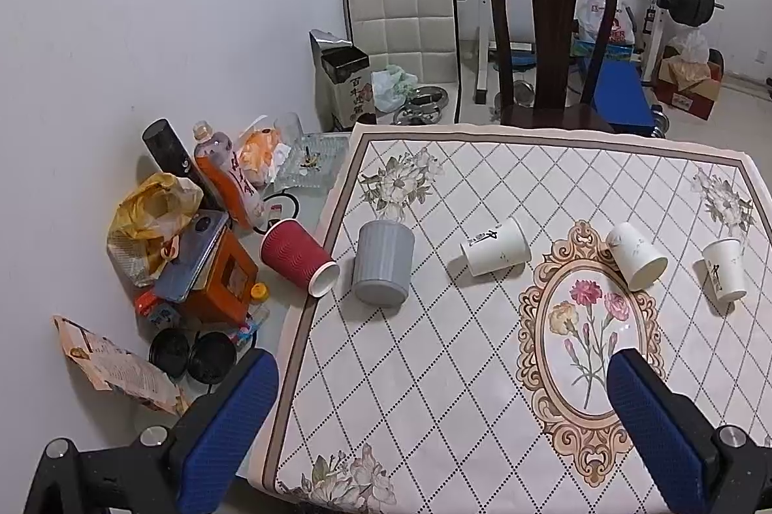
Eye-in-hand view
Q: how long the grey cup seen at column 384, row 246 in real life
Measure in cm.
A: 12.0 cm
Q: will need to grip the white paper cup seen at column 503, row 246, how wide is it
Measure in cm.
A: 5.9 cm
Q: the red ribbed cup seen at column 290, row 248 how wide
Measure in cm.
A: 7.2 cm
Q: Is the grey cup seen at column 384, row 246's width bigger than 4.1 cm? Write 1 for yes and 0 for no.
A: 1
